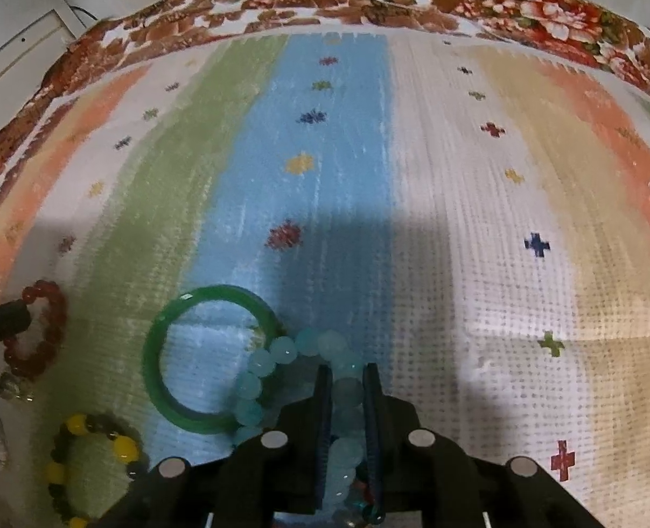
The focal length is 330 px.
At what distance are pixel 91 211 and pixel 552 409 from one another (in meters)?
0.342

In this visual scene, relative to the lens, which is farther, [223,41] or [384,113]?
[223,41]

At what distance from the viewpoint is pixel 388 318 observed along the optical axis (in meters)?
0.150

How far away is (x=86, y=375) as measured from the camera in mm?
150

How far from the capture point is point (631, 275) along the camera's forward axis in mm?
143

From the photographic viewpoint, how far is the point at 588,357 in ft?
0.406

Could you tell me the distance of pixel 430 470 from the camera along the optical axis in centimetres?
6.3

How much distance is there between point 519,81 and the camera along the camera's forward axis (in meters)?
0.276

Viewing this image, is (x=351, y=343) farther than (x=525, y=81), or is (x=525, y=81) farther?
(x=525, y=81)

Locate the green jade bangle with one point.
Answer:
(155,377)

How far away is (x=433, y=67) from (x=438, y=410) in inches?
12.72

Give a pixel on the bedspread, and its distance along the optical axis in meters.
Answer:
[511,217], 0.173 meters

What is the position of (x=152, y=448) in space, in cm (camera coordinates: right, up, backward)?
(-8.7, -8.7, -12.7)

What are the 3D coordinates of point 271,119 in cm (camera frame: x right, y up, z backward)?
(-4.5, 11.9, -25.2)

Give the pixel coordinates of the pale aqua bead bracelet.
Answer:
(288,350)

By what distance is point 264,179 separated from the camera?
8.34 inches

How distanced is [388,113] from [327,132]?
5.3cm

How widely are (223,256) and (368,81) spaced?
8.42 inches

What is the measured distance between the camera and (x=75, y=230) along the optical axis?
21.9cm

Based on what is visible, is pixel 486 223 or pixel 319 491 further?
pixel 486 223
